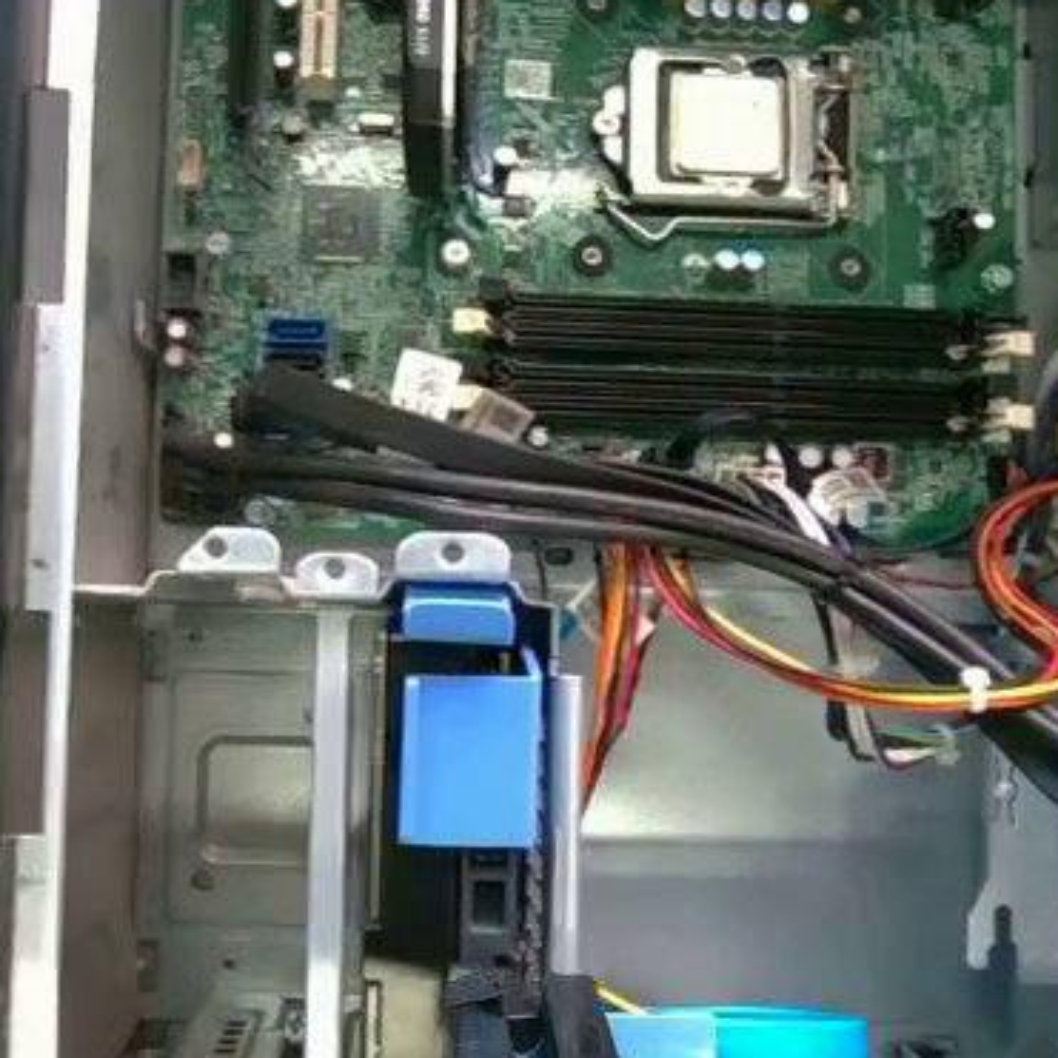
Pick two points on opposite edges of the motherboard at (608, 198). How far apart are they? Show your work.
Actual span ≈ 24.2 cm
Endpoints: (172, 188), (1013, 209)
Apparent span = √((1013 - 172)² + (209 - 188)²) = 841 px
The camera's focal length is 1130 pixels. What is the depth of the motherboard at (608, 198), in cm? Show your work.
Distance from the camera = focal length × actual span / apparent span = 1130 × 24.2 / 841 = 32.5 cm
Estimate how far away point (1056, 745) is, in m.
0.233
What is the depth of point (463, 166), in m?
0.307
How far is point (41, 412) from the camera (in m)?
0.161
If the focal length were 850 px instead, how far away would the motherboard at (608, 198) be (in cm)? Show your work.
Distance from the camera = focal length × actual span / apparent span = 850 × 24.2 / 841 = 24.5 cm
